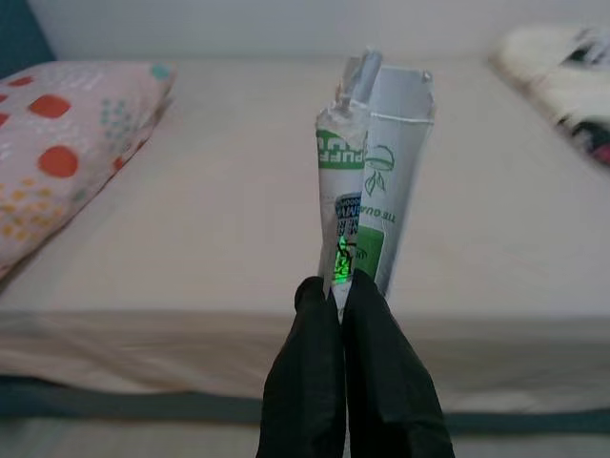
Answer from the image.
Query: Estimate the camera's range to the white-and-green wrapper. Answer in inches. Leave out the unit.
Result: 3.9
